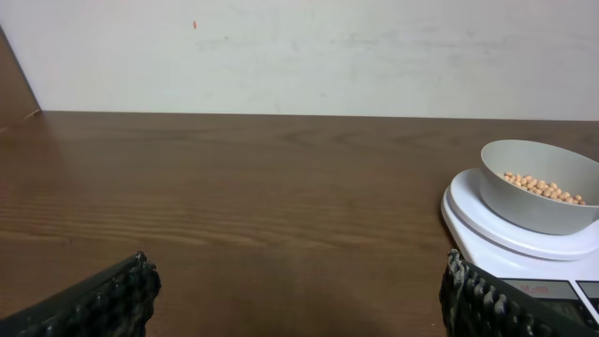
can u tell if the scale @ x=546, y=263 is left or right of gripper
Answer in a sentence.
The scale @ x=546, y=263 lies to the gripper's right.
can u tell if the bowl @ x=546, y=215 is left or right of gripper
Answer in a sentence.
The bowl @ x=546, y=215 lies to the gripper's right.
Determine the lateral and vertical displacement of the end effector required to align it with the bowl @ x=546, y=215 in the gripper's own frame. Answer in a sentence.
To line the gripper up with the bowl @ x=546, y=215 in its own frame, it should move 217 mm right and 83 mm down.
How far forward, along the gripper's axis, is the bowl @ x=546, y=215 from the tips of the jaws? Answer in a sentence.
Counting only the direction the gripper points, the bowl @ x=546, y=215 is ahead of the jaw tips by 151 mm.
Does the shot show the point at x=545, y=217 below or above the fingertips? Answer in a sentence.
In the shot, the point at x=545, y=217 is above the fingertips.
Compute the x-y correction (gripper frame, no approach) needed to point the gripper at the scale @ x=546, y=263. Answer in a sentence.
To line the gripper up with the scale @ x=546, y=263 in its own frame, it should move 224 mm right and 126 mm down.
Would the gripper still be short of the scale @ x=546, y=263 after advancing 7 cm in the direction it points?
yep
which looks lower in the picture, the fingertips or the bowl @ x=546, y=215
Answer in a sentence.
The fingertips are lower in the picture.
